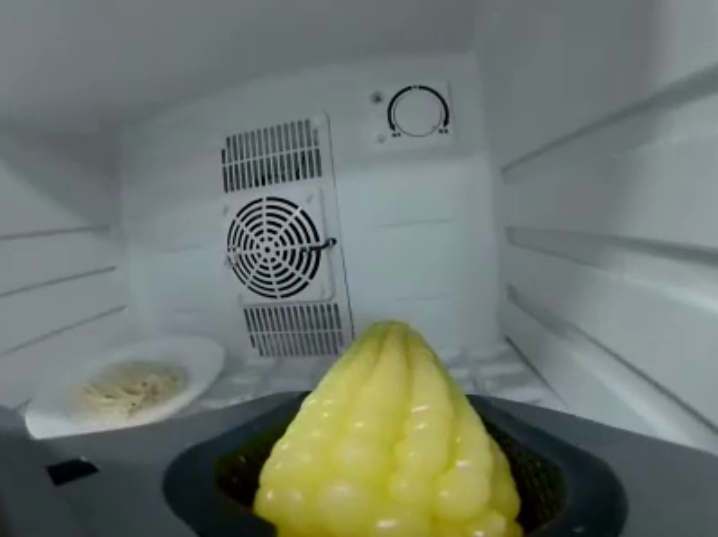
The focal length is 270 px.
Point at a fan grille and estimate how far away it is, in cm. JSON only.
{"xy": [273, 238], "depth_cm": 20.1}
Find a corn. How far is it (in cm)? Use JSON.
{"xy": [385, 485], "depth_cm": 5.9}
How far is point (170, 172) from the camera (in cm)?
20.0
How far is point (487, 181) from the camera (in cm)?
18.6
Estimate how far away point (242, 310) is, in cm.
21.8
